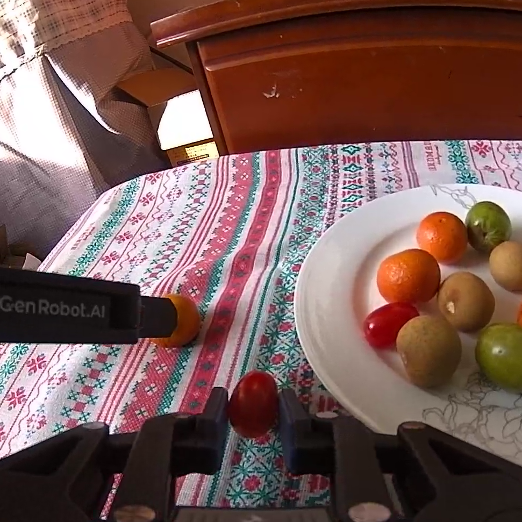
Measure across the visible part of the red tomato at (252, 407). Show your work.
Physical size ≈ 2.3 cm
Opposite edges: (252, 371), (252, 437)
Apparent size = 437 - 371 = 66 px
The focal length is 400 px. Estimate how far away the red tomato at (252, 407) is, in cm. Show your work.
Distance from the camera = focal length × physical size / apparent size = 400 × 2.3 / 66 = 13.9 cm
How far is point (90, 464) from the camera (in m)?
0.073
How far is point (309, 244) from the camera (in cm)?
25.3
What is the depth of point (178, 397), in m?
0.195
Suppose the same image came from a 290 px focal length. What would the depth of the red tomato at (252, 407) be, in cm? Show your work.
Distance from the camera = focal length × physical size / apparent size = 290 × 2.3 / 66 = 10.1 cm
